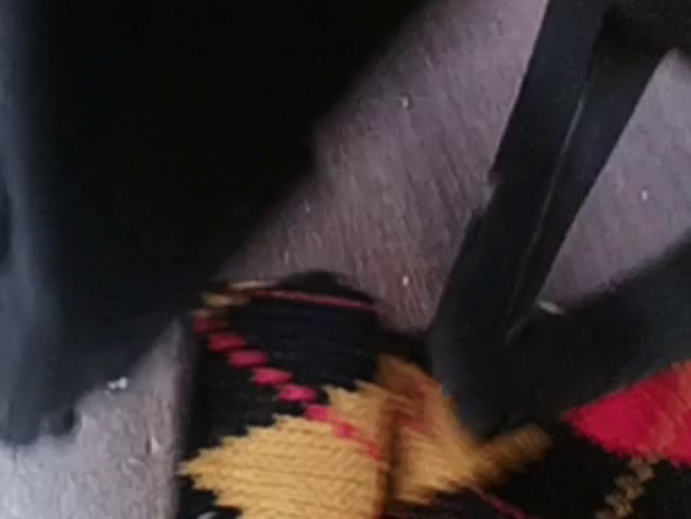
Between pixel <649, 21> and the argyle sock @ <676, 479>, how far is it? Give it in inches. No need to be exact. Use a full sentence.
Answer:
The distance from the argyle sock @ <676, 479> to pixel <649, 21> is 3 in.
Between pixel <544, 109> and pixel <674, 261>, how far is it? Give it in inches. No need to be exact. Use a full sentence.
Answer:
The distance from pixel <674, 261> to pixel <544, 109> is 1 in.
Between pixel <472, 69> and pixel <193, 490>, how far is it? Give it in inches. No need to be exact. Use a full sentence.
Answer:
The distance from pixel <193, 490> to pixel <472, 69> is 4 in.
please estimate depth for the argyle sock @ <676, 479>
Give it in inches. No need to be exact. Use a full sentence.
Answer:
Measured from the camera, the argyle sock @ <676, 479> is 4 in away.
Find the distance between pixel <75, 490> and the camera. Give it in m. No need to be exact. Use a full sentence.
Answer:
Pixel <75, 490> appears at a camera distance of 0.11 m.
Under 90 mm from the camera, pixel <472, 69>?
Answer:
no
